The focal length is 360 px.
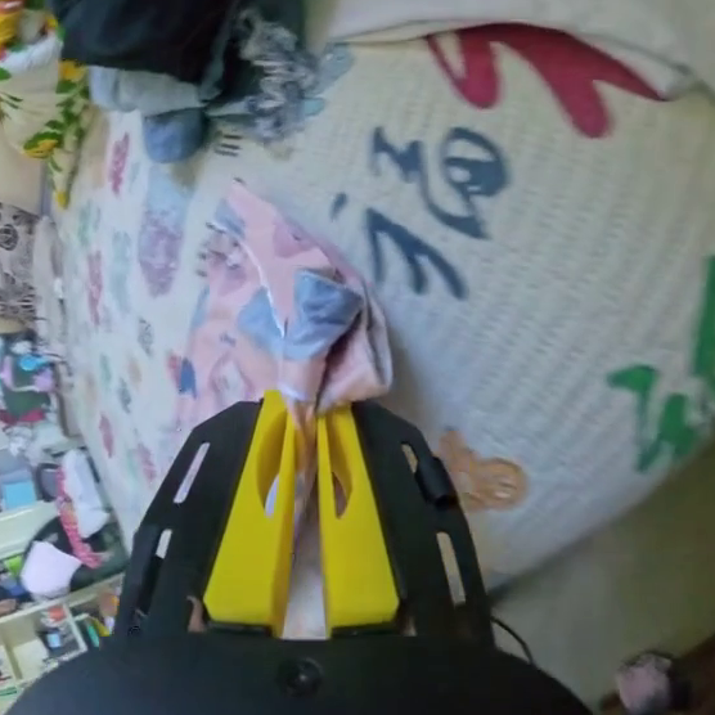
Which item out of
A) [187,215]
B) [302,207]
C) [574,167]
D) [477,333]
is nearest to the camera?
[574,167]

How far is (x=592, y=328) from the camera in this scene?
13.0 cm

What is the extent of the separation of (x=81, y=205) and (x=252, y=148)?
30.38 inches

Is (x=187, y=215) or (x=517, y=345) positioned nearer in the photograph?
(x=517, y=345)

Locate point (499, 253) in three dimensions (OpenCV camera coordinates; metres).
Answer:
(0.062, -0.045, 0.149)

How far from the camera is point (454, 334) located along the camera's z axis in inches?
6.57

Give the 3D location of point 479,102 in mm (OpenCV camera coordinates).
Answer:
(59, -117, 141)

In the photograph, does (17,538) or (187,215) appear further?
(17,538)

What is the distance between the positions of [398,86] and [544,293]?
5.13 inches

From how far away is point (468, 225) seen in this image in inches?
6.13

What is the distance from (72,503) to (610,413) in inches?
78.12

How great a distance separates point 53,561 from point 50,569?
45 mm

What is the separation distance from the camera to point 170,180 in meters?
0.34

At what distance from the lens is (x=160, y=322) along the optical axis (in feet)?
1.25

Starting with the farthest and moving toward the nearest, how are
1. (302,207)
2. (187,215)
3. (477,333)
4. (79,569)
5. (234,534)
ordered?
1. (79,569)
2. (187,215)
3. (302,207)
4. (477,333)
5. (234,534)

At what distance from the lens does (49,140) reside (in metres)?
0.66

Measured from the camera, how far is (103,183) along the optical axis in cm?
53.5

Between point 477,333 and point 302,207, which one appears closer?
point 477,333

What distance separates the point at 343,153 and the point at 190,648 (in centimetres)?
22.5

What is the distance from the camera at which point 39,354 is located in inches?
54.89

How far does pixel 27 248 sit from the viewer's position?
1108 millimetres

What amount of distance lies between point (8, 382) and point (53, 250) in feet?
2.91

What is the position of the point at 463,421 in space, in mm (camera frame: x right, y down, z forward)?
(51, 29, 169)
